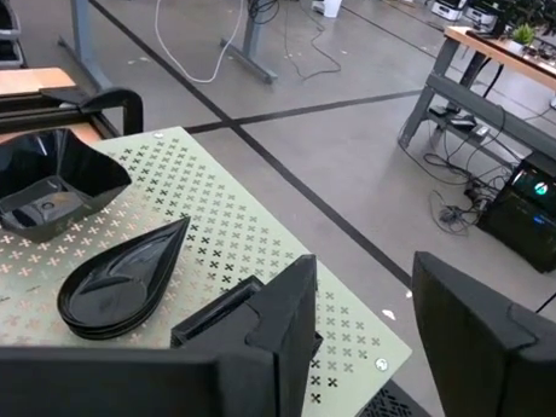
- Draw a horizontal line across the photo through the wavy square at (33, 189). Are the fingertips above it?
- no
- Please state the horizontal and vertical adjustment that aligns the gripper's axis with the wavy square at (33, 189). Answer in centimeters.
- left: 23.1 cm; down: 3.8 cm
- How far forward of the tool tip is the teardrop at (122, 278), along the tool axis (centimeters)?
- 11.1 cm
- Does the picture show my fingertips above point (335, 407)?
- yes
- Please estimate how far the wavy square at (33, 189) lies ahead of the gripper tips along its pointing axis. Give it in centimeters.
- 18.2 cm
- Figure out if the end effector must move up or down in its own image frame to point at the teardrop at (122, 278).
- down
